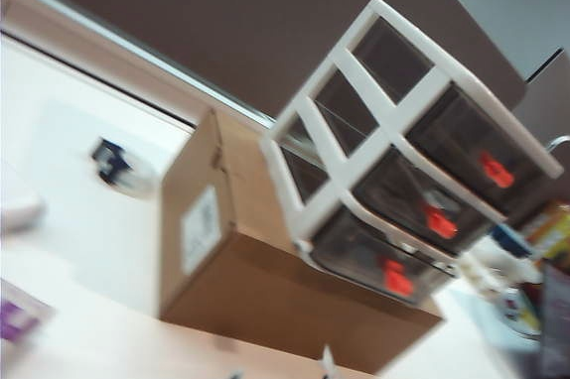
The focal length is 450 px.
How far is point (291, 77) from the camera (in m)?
0.712
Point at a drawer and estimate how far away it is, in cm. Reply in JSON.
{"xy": [352, 250], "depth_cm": 31.1}
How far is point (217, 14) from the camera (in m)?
0.619
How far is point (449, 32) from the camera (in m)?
0.731
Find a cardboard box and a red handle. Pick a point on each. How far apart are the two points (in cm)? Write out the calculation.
Cardboard box: pixel (234, 280), depth: about 30.1 cm
Red handle: pixel (495, 171), depth: about 31.4 cm
Offset in the image plane: about 19.3 cm
Depth offset = 31.4 - 30.1 = 1.3 cm
Total distance = sqrt(offset in the image plane^2 + depth offset^2) = sqrt(19.3^2 + 1.3^2) = 19.3 cm
